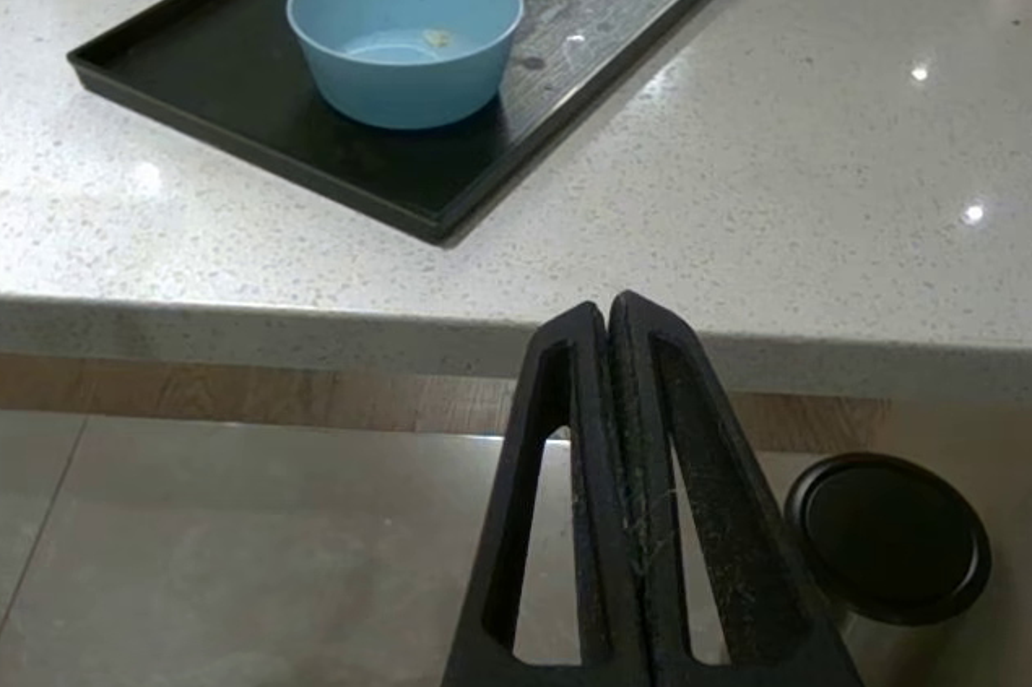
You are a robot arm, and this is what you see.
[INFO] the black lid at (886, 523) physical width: 20.0 cm
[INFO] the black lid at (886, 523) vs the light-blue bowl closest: The light-blue bowl
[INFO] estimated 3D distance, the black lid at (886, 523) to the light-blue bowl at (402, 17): 72.3 cm
